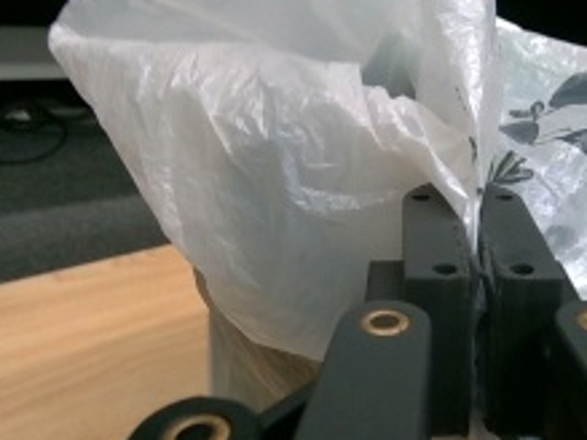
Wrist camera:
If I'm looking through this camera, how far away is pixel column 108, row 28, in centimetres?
~17.3 centimetres
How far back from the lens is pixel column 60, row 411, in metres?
~0.413 metres
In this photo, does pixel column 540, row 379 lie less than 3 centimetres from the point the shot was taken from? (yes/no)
no
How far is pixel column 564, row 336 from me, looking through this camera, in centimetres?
~6.6 centimetres
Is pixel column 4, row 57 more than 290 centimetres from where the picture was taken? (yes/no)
no
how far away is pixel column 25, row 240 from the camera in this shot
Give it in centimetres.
~151.4 centimetres
